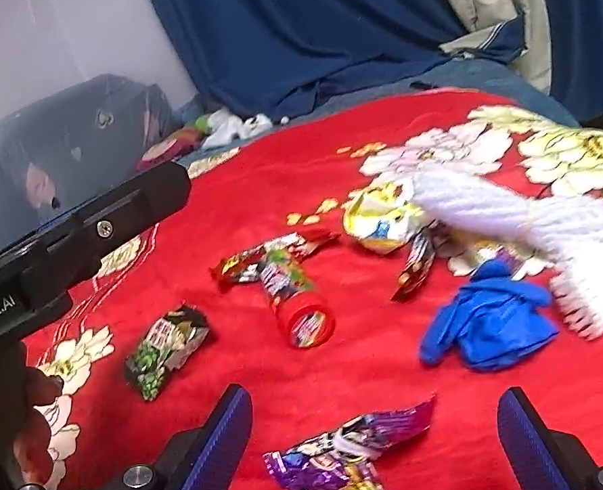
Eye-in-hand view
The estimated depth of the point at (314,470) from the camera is 168 mm.
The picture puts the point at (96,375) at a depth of 326 mm.
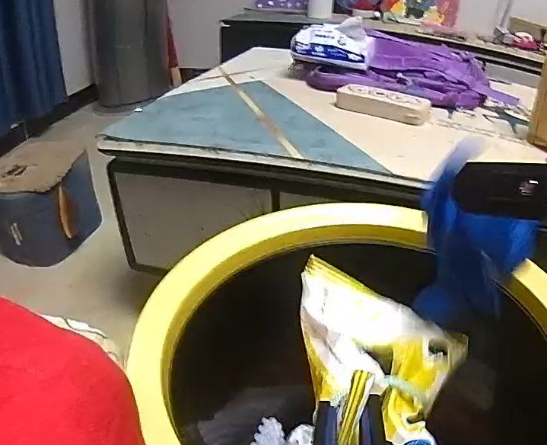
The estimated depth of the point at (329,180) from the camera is 620 mm.
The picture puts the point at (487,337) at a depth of 312 mm.
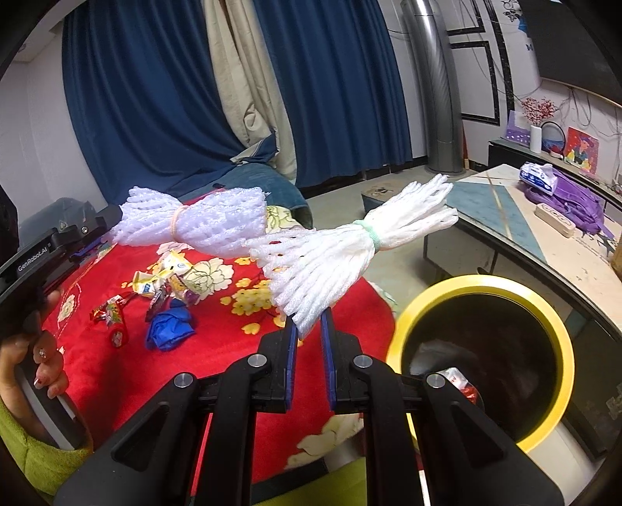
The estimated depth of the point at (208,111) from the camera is 1363 mm.
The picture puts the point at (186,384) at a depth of 61 mm.
